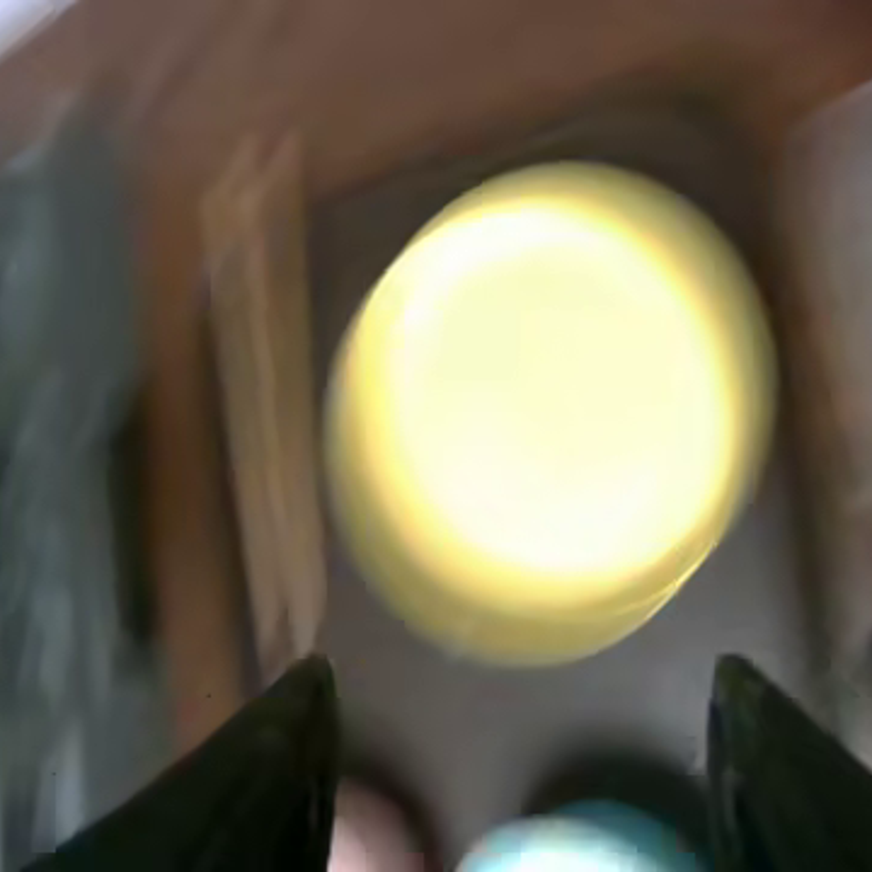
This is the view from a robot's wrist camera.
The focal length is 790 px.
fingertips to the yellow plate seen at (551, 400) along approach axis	0.24 metres
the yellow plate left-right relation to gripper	right
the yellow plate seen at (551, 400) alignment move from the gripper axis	right 0.01 metres, down 0.06 metres
